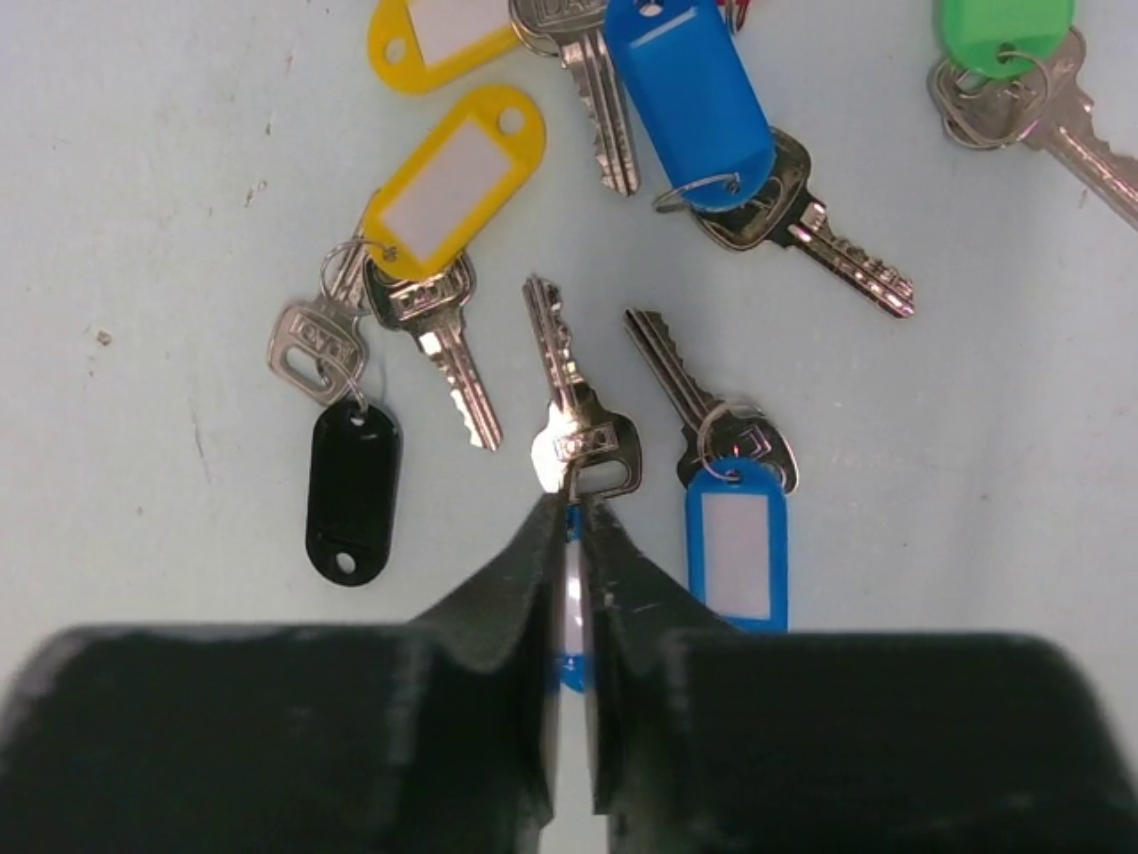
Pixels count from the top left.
If you read the photo like a line of Hebrew text, does the green-tagged key at 985,31 come before or after the middle?
Options: before | after
Answer: before
If the photo were rotated 360 degrees, which side would the green-tagged key at 985,31 end up on, right or left?
Options: left | right
Answer: right
If fog creeps into the image from the top edge, which of the black tag at 358,445 or the green-tagged key at 985,31 is swallowed first?
Options: the black tag | the green-tagged key
Answer: the green-tagged key
In top-left-origin pixel coordinates, would checking whether the y of the black tag at 358,445 is below the y of the yellow-tagged key at 480,155 numerically return true?
Options: yes | no
Answer: no
If this photo were flipped left to right, would the blue-tagged key at 681,70 appear to the right or left of the black tag at 358,445?
Options: left | right
Answer: left
Filling the blank in 'the yellow-tagged key at 480,155 is to the ___ of the blue-tagged key at 681,70', which word makes it false, right or left?
Options: left | right
Answer: right
